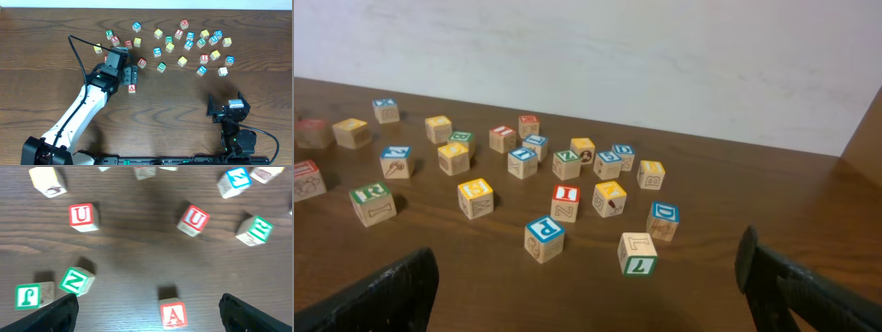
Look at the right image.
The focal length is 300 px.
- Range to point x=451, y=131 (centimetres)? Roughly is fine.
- 46 cm.
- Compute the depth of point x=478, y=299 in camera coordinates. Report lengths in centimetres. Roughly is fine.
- 26 cm.
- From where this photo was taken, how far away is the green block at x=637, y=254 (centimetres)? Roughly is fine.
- 28 cm.
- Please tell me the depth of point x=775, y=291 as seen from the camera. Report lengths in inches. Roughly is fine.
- 3 in.
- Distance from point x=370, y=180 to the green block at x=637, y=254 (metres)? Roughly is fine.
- 0.33 m.
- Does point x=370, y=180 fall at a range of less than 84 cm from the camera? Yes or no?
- Yes.
